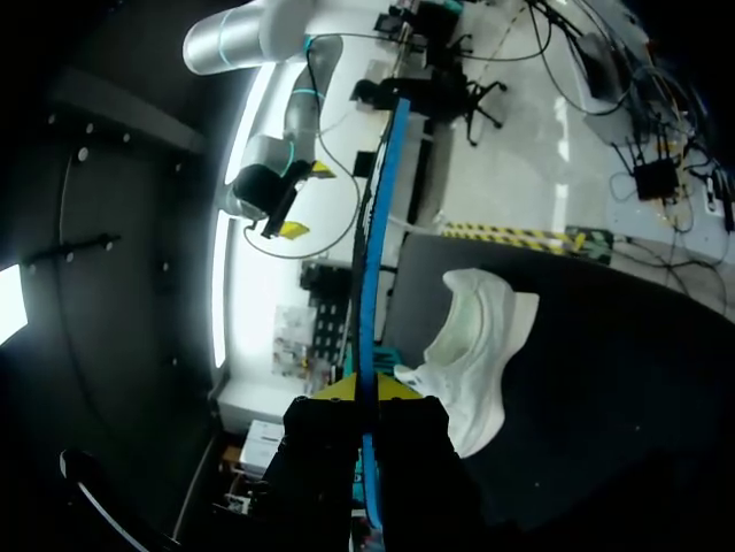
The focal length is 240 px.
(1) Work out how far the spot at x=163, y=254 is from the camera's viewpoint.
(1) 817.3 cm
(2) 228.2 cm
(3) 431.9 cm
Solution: 2
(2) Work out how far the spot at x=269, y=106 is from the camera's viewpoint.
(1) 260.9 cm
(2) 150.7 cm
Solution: 1
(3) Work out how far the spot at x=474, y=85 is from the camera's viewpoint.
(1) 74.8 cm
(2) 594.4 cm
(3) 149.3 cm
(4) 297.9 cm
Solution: 3
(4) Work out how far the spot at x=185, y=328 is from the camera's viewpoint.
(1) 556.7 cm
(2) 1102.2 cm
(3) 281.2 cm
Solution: 3
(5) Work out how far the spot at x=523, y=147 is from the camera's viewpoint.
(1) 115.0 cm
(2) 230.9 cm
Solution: 1
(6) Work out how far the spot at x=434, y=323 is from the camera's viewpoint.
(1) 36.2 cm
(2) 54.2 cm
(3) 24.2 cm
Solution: 2
